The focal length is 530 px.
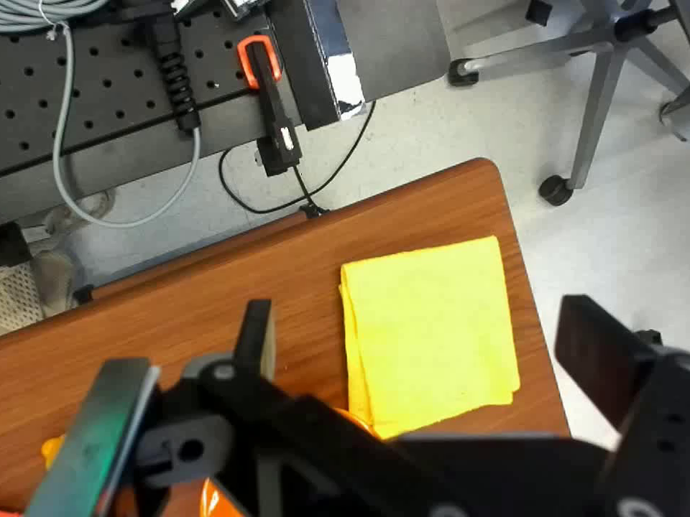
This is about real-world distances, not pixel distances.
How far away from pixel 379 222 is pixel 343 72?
0.421 feet

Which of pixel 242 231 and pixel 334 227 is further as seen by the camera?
pixel 242 231

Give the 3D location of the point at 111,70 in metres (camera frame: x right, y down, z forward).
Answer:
(-0.182, -0.147, 0.406)

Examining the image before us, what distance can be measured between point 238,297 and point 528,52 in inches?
38.62

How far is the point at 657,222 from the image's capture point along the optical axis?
1.41 meters

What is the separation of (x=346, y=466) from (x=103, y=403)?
52 mm

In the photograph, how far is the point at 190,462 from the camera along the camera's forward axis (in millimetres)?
112

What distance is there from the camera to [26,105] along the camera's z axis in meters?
0.40

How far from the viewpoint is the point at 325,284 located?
45.3 cm

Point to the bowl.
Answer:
[218, 502]

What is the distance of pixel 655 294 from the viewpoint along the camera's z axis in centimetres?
144.8

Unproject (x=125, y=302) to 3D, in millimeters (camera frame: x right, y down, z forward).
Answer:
(-174, 35, 414)

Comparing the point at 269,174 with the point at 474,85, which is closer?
the point at 269,174

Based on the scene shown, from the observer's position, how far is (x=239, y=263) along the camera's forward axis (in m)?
0.43

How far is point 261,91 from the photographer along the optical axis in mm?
432

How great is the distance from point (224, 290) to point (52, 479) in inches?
13.94

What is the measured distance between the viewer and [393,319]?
45.5 centimetres

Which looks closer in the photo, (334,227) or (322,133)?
(334,227)
